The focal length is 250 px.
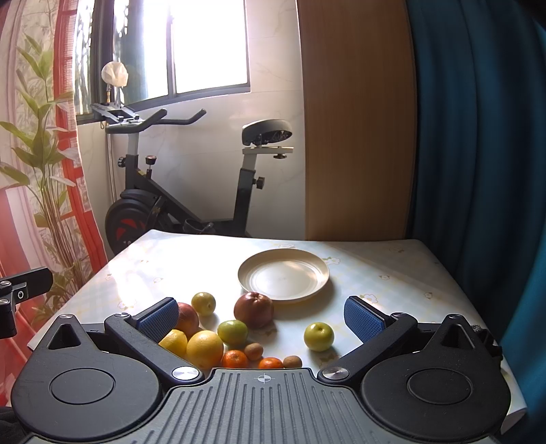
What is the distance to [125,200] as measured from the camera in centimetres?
114.4

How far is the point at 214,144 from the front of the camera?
4.114 ft

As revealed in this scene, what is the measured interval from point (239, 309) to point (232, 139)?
1.032 m

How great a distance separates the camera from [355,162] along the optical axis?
0.624 metres

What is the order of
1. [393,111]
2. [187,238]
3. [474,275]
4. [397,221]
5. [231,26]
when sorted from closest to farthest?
[474,275]
[393,111]
[397,221]
[187,238]
[231,26]

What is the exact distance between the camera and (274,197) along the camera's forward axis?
1331mm

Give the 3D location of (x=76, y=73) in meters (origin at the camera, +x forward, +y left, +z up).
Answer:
(1.037, 1.181, 1.053)

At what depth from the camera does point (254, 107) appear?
113.6 centimetres

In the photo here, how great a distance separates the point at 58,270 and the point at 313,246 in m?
0.908

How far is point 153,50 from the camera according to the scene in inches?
46.22

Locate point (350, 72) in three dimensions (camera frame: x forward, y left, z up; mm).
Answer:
(518, -224, 421)

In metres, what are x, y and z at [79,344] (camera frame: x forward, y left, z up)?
(0.062, 0.059, -0.034)

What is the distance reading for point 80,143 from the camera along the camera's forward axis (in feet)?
3.564

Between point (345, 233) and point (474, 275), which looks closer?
point (474, 275)

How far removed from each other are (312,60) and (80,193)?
95.3 centimetres

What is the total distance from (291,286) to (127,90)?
163.9cm

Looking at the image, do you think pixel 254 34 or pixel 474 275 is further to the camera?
pixel 254 34

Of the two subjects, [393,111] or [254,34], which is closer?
[393,111]

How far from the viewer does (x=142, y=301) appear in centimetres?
49.7

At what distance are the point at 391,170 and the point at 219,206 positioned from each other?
982mm

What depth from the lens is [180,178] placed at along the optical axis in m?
1.369

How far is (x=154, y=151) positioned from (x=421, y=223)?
1363 millimetres

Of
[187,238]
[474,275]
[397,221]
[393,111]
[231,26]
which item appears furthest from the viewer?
[231,26]
